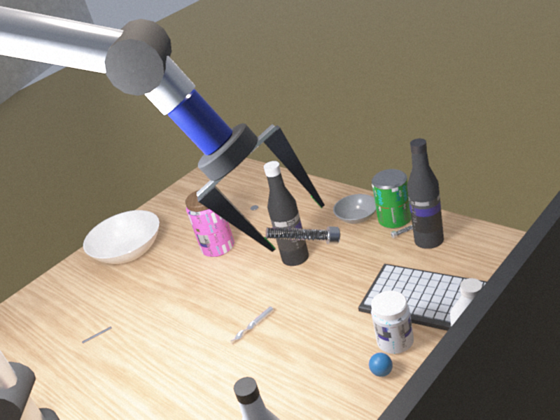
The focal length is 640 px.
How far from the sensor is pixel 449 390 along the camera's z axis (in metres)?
0.61

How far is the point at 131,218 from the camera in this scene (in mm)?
1578

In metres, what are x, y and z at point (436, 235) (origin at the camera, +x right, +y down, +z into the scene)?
(0.312, 0.051, 1.283)

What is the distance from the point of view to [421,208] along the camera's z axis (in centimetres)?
124.7

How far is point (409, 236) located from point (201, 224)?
1.449 ft

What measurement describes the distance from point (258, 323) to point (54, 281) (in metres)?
0.56

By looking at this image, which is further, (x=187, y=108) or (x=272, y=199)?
(x=272, y=199)

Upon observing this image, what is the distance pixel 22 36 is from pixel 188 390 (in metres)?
0.67

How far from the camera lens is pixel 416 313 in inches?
44.76

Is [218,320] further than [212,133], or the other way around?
[218,320]

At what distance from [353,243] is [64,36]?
0.80m

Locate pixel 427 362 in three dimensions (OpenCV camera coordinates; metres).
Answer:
(0.138, 0.143, 0.600)

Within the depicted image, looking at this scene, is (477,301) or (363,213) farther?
(363,213)

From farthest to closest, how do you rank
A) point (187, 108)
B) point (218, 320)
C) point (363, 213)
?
point (363, 213)
point (218, 320)
point (187, 108)

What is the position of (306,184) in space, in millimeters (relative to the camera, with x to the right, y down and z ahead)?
(35, -34, 846)

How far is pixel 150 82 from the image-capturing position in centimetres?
75.3

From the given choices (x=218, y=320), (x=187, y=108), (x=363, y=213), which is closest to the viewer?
(x=187, y=108)

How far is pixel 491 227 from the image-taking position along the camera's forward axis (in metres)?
1.31

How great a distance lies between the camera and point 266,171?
1244 millimetres

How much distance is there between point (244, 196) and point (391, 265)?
1.629 feet

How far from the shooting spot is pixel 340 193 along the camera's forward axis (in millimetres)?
1538

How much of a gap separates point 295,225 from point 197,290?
25.3 cm

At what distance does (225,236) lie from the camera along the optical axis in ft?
4.64
